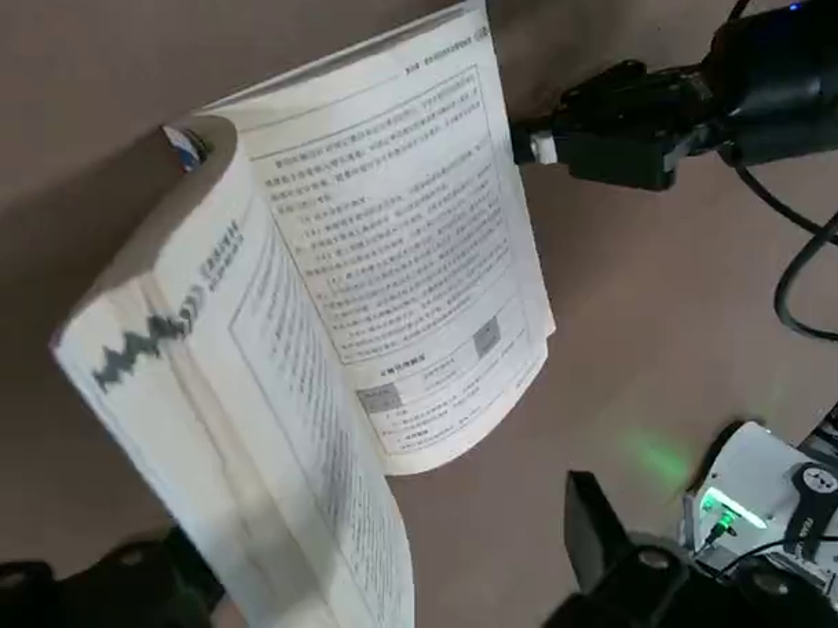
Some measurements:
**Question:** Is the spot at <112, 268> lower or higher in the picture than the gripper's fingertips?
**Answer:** The spot at <112, 268> is higher in the picture.

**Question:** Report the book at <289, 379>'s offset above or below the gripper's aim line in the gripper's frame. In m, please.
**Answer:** The gripper should go 0.025 metres up.

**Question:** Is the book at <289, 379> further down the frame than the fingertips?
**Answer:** No.

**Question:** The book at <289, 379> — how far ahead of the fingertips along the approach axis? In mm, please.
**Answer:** Around 16 millimetres to go.

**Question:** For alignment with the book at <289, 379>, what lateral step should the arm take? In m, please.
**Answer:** 0.041 metres to the left, roughly.

